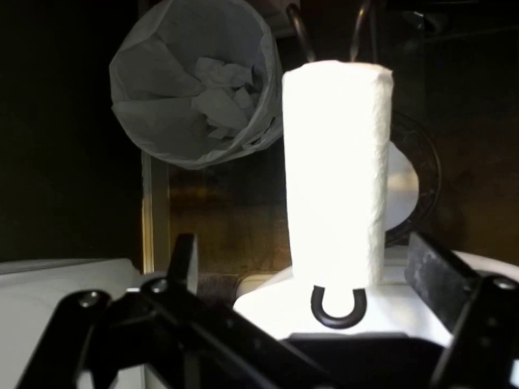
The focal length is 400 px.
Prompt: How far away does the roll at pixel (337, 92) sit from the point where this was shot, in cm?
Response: 21.7 centimeters.

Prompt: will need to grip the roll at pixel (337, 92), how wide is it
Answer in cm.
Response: 5.6 centimeters.

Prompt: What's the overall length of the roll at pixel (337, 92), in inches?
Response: 5.0 inches.

